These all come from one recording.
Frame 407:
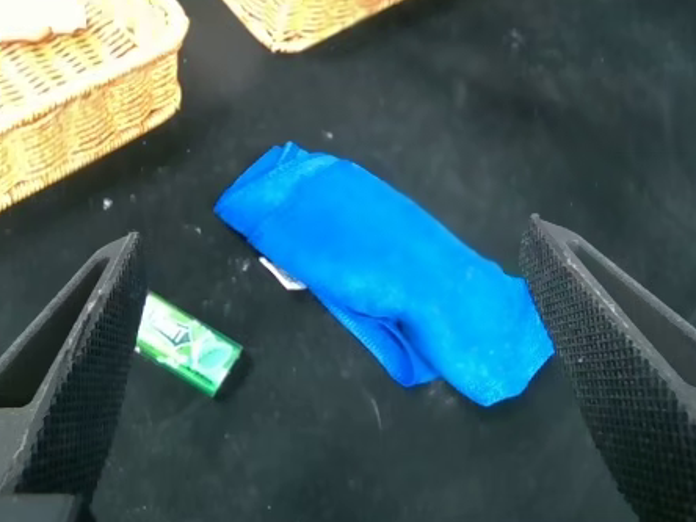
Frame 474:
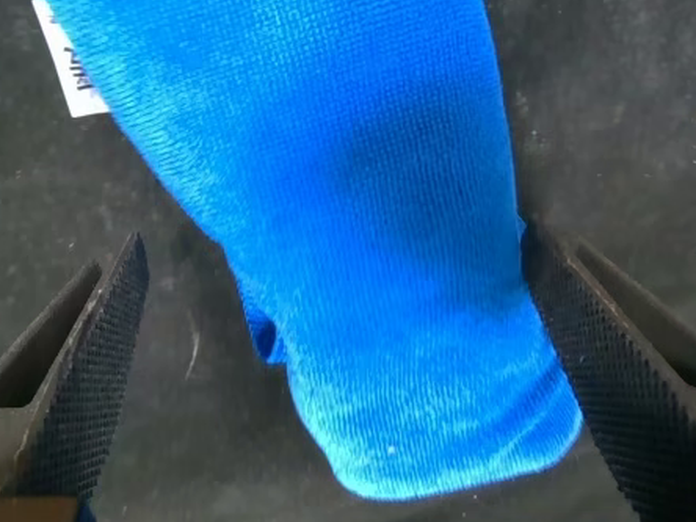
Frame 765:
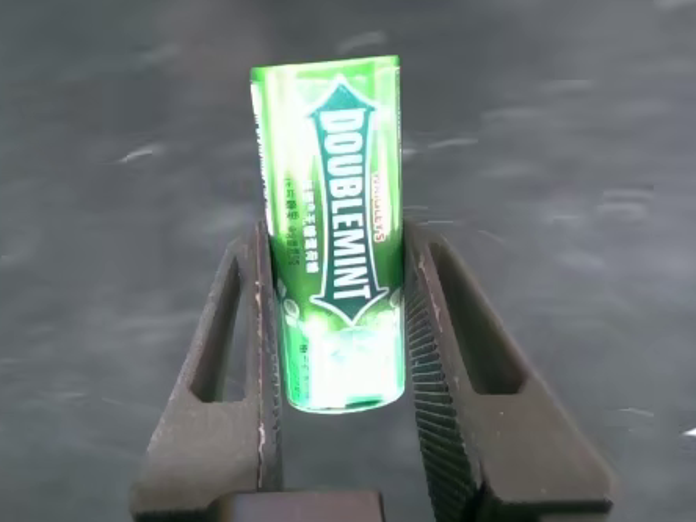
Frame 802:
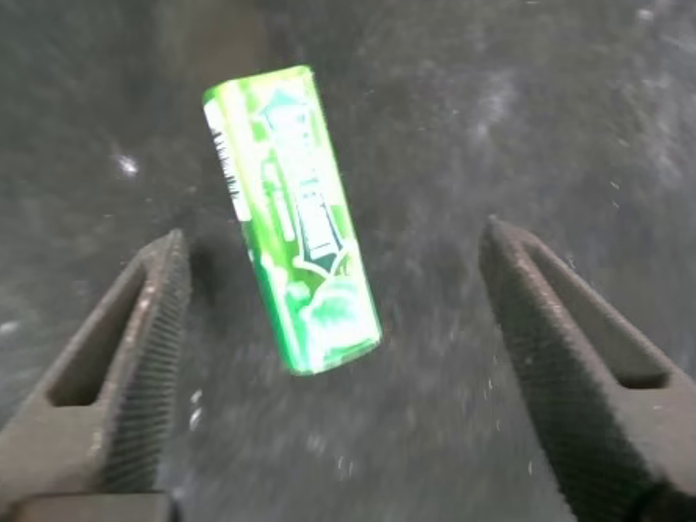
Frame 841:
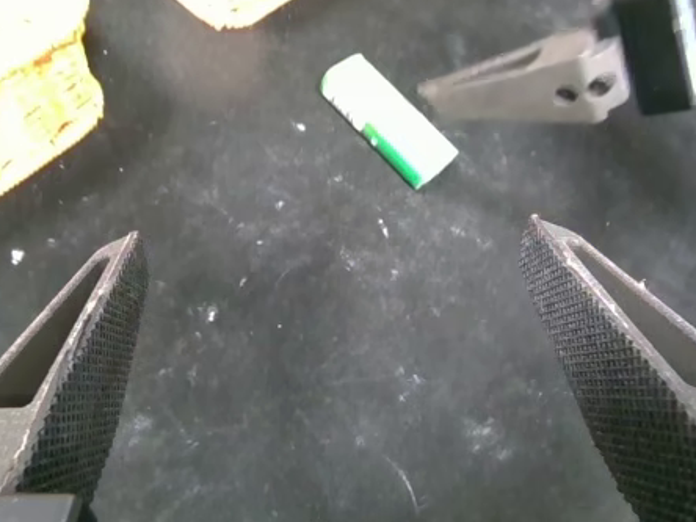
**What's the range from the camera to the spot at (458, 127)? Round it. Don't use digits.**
Thirty-one centimetres

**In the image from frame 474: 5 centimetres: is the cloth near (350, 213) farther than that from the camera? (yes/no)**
Yes

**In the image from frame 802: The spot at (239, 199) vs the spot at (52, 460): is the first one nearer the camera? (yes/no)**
No

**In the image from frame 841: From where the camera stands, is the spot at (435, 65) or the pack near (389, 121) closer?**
The pack near (389, 121)

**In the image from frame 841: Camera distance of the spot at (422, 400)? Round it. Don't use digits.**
Twenty-four centimetres

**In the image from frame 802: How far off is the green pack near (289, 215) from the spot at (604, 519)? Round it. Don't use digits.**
Nine centimetres

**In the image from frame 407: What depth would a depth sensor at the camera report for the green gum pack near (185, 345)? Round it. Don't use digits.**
Twenty-six centimetres

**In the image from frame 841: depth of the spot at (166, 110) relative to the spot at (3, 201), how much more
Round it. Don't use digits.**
Four centimetres

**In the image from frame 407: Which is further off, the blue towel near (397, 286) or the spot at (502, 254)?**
The spot at (502, 254)

